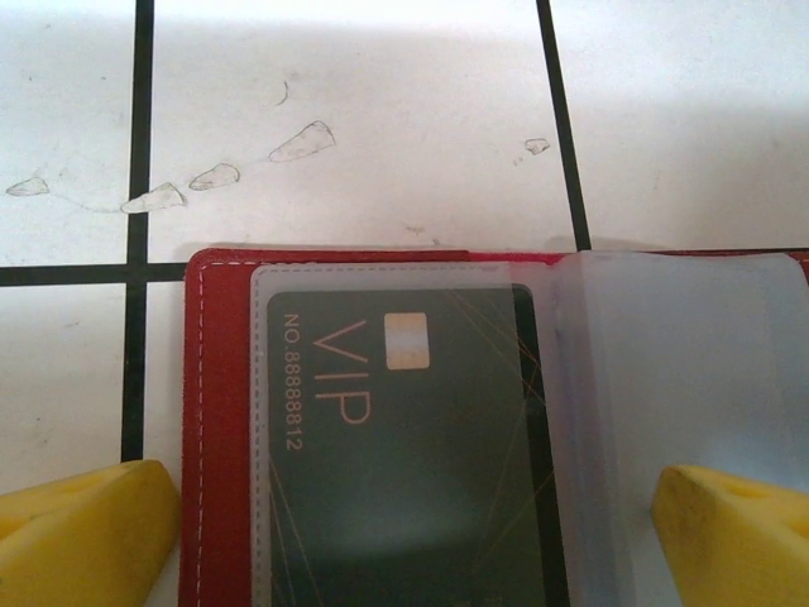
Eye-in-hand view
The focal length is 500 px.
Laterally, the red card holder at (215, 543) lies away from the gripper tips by 0.034 m to the left.
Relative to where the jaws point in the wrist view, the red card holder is 0.003 m down.
